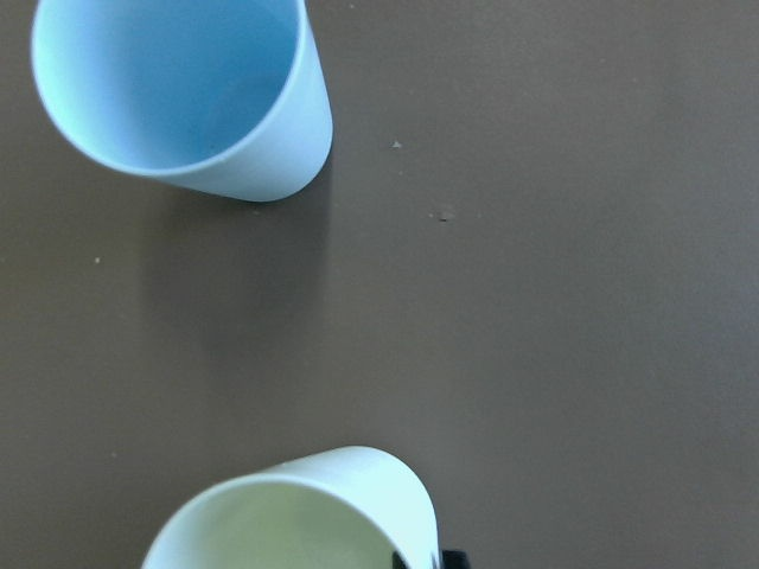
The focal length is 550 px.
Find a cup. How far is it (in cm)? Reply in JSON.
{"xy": [252, 515], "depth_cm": 20.4}
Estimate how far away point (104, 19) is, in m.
0.168
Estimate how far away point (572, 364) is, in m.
0.206
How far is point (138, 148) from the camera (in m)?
0.181
